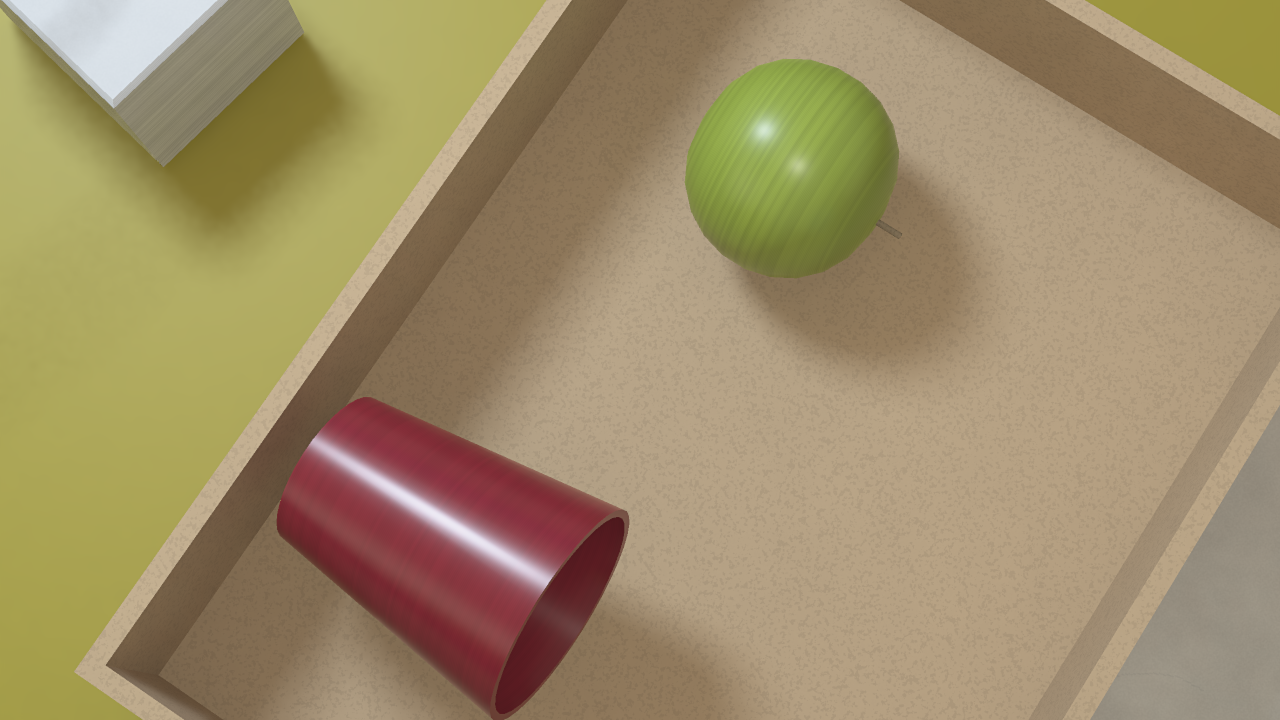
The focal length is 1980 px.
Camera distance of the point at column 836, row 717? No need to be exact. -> 745 millimetres
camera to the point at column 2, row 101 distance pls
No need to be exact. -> 805 millimetres
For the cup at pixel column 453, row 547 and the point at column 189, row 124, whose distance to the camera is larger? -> The point at column 189, row 124
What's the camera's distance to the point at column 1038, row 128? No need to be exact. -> 791 millimetres
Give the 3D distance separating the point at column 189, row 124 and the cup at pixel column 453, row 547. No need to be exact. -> 233 millimetres
